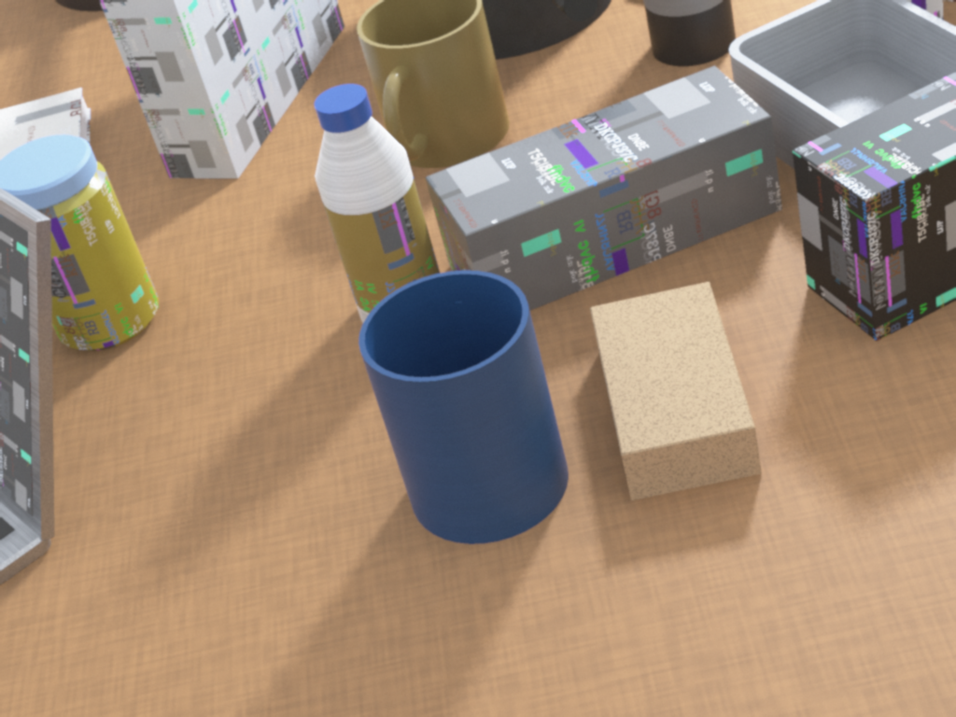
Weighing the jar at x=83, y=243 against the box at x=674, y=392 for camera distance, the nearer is the box.
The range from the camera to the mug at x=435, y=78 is 1099 mm.
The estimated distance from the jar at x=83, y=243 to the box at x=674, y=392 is 377 mm.
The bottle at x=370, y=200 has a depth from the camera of 948 mm.
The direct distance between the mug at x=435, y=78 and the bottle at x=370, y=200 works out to 180 mm.
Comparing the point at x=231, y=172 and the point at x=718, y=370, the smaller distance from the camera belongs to the point at x=718, y=370.
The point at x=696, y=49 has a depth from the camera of 1166 mm.
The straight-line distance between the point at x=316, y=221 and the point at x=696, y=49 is 290 mm.
